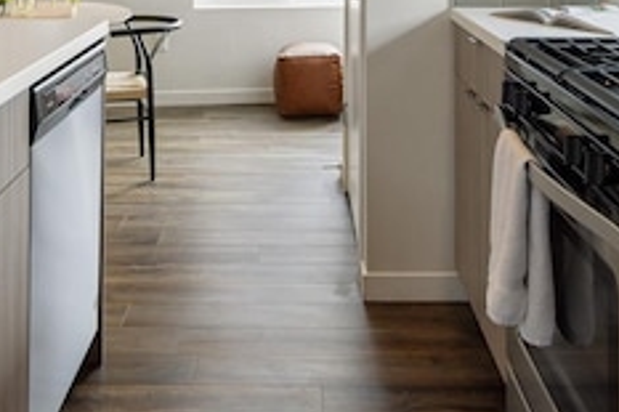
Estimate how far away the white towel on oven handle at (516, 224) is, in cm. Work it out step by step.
Edges: (515, 131), (522, 339)
Real size ~ 35.8 cm
Size in the image = sqrt((522 - 515)**2 + (339 - 131)**2) = 208 px
Focal length ~ 1070 px
Distance from the camera = focal length * real size / size in the image = 1070 * 35.8 / 208 = 184.2 cm
